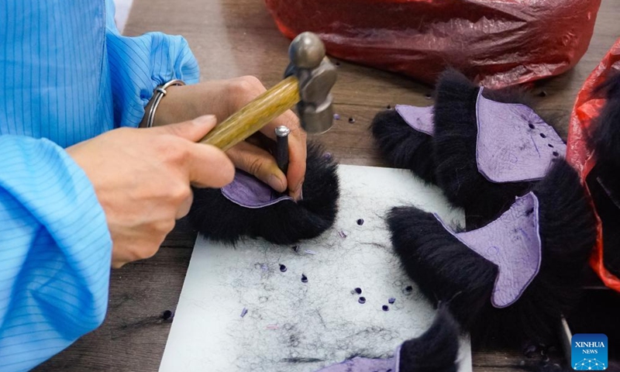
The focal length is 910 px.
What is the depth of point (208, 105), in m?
0.89
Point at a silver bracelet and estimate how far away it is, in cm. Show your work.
Position in the image: (158, 98)
Endpoints: (146, 127), (174, 79)
Span in pixels = sqrt((174 - 146)^2 + (127 - 79)^2) = 56 px
Real span ≈ 5.8 cm
Distance = focal length * real span / span in pixels = 910 * 5.8 / 56 = 94.2 cm
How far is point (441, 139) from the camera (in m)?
0.93
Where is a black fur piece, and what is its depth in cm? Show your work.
Position in the image: (479, 274)
Endpoints: (414, 279), (590, 249)
Span in pixels = sqrt((590 - 414)^2 + (279 - 249)^2) = 179 px
Real span ≈ 16.0 cm
Distance = focal length * real span / span in pixels = 910 * 16.0 / 179 = 81.3 cm
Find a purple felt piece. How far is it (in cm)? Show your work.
Position in the image: (509, 248)
Endpoints: (504, 307), (518, 198)
Span in pixels = sqrt((518 - 504)^2 + (307 - 198)^2) = 110 px
Real span ≈ 10.0 cm
Distance = focal length * real span / span in pixels = 910 * 10.0 / 110 = 82.7 cm
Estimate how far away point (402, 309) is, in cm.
85.4
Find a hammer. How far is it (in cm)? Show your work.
Position in the image: (286, 94)
Endpoints: (216, 146), (331, 63)
Span in pixels = sqrt((331 - 216)^2 + (146 - 63)^2) = 142 px
Real span ≈ 11.6 cm
Distance = focal length * real span / span in pixels = 910 * 11.6 / 142 = 74.3 cm
